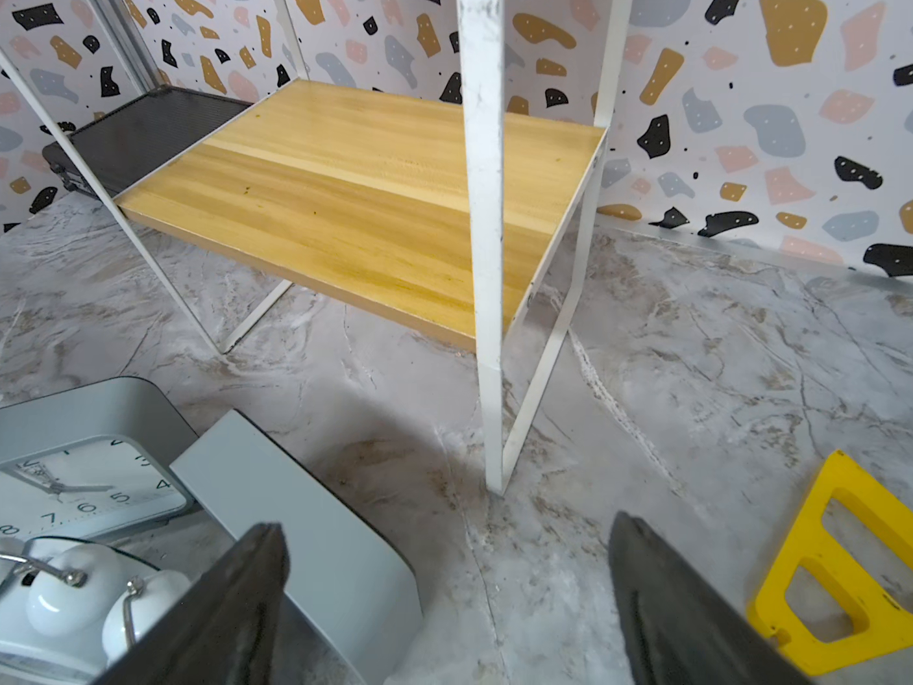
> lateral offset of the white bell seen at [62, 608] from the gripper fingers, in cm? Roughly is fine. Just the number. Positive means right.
-18
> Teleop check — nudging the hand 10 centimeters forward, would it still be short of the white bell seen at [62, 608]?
No.
